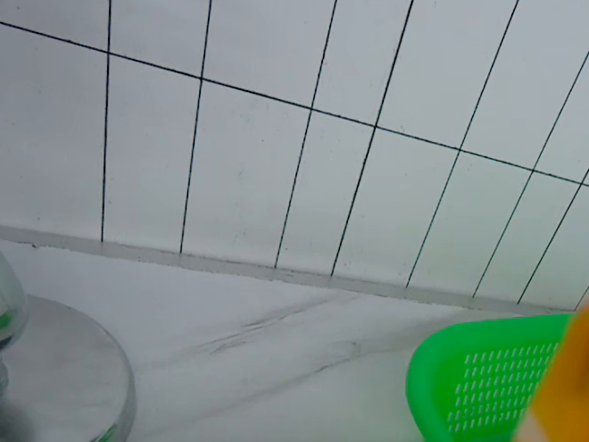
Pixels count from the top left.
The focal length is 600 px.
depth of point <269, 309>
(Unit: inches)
Roughly 19.9in

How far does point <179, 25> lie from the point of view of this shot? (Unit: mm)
Roughly 469mm

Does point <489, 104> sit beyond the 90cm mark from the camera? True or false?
False

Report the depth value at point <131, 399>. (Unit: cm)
Roughly 40.4cm

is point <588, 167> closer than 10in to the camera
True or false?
False

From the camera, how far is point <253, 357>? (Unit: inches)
Roughly 18.3in

